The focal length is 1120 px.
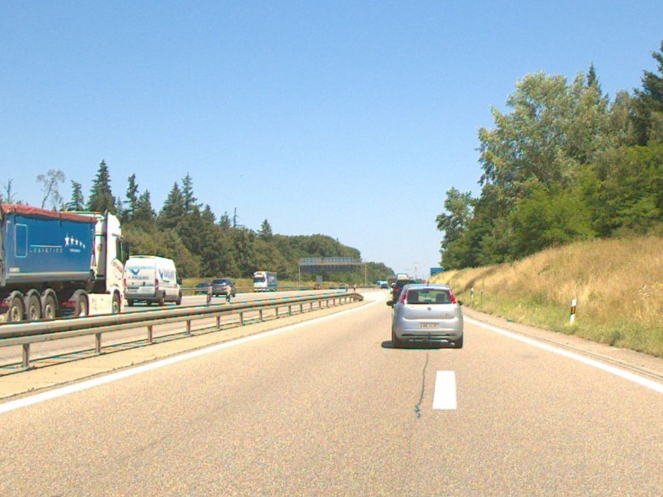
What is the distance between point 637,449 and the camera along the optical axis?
1033 cm

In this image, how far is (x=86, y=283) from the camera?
39.4 metres

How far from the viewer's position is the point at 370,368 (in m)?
20.2

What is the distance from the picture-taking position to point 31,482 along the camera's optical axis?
8784mm

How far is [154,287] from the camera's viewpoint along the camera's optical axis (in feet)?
207

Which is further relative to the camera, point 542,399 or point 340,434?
point 542,399

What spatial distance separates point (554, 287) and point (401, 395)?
3460 centimetres

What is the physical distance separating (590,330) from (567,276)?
66.8ft

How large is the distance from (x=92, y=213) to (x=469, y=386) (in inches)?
956

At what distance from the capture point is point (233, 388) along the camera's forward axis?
53.3ft

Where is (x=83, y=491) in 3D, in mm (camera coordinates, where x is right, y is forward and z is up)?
(-1813, 8322, -1706)

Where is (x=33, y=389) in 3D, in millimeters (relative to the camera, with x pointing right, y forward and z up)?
(-4136, 15839, -1875)

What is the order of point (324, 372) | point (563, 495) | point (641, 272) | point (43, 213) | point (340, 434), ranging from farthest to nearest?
1. point (641, 272)
2. point (43, 213)
3. point (324, 372)
4. point (340, 434)
5. point (563, 495)

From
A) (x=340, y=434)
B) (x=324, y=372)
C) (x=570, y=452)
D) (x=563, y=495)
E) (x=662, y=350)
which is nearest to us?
(x=563, y=495)

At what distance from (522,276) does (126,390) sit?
48216 mm

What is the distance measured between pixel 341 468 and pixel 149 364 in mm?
11450

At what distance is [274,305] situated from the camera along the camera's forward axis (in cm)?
4401

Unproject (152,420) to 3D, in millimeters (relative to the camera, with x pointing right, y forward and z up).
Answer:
(-1983, 12550, -1829)

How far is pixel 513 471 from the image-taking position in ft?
30.0

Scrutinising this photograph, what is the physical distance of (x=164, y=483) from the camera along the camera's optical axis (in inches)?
338

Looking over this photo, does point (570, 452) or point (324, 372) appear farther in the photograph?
point (324, 372)

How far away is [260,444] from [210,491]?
2.44 metres

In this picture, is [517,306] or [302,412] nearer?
[302,412]
